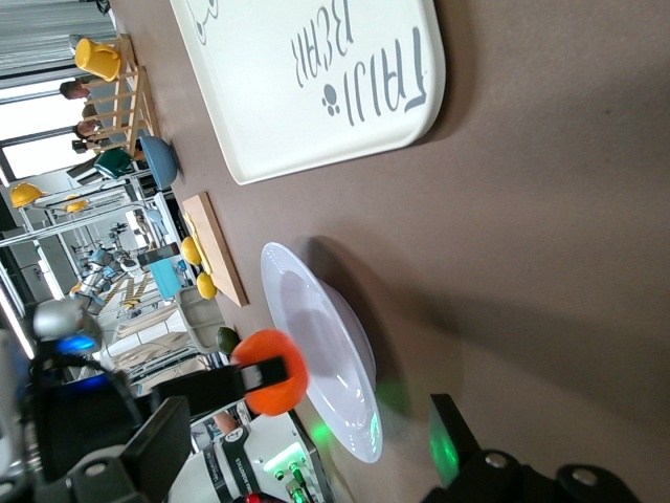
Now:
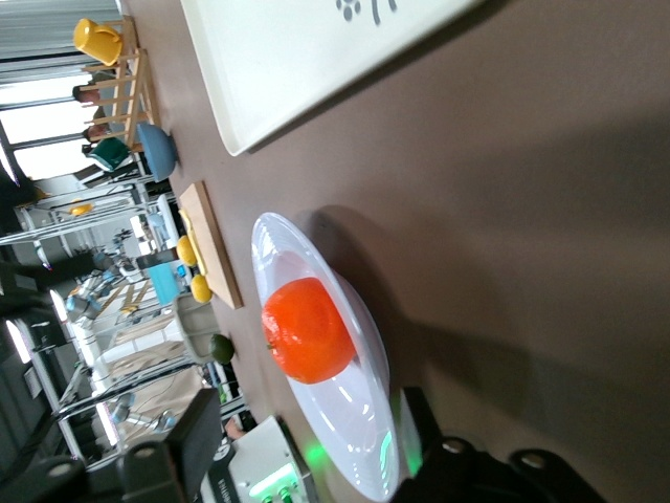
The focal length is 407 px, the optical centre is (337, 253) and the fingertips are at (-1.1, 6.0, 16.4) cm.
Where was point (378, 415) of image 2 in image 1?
[367, 398]
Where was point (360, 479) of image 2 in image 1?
[355, 447]
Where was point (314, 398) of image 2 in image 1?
[317, 386]
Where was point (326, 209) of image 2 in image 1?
[320, 237]
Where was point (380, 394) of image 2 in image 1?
[367, 381]
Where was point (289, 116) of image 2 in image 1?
[288, 168]
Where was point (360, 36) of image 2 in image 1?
[340, 128]
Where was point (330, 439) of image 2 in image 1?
[332, 418]
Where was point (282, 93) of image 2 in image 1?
[281, 147]
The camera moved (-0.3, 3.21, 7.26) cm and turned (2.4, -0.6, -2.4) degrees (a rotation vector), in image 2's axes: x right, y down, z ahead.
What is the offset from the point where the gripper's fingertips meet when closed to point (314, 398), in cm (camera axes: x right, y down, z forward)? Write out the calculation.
Same point in image 1: (317, 386)
Lens distortion: small
With the camera's turn undone = (317, 386) rotated by (-2.4, 0.6, 2.4) degrees = (315, 404)
Disparity in y = 404 - 398 = 6 px, too small to triangulate
Estimated depth: about 36.8 cm
Right of the camera = (x - centre x) * depth / focal length = (314 - 337) * 36.8 / 407 = -2.1 cm
Down from the camera = (y - centre y) * depth / focal length = (398 - 253) * 36.8 / 407 = 13.1 cm
From the fingertips = (right, down, depth) - fingertips = (-2.1, 13.1, 36.8) - (-1.1, 6.0, 16.4) = (-1.0, 7.1, 20.4) cm
Between the fingers? no
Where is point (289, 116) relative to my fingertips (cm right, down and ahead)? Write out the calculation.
Same point in image 1: (288, 168)
Lens distortion: small
With the camera's turn undone = (288, 168) rotated by (-2.4, 0.6, 2.4) degrees = (296, 184)
Disparity in y = 184 - 116 = 68 px
Pixels from centre = 184 - 253 = -69 px
Depth = (focal length * move down - pixels from centre * move ahead) / disparity = (407 * 3.21 - (-69) * 7.26) / 68 = (1306.47 - (-500.94)) / 68 = 1807.41 / 68 = 26.6 cm
Right of the camera = (x - centre x) * depth / focal length = (289 - 337) * 26.6 / 407 = -3.1 cm
Down from the camera = (y - centre y) * depth / focal length = (116 - 253) * 26.6 / 407 = -9.0 cm
From the fingertips = (right, down, depth) - fingertips = (-3.1, -9.0, 26.6) - (-1.1, 6.0, 16.4) = (-2.0, -15.0, 10.2) cm
Between the fingers? no
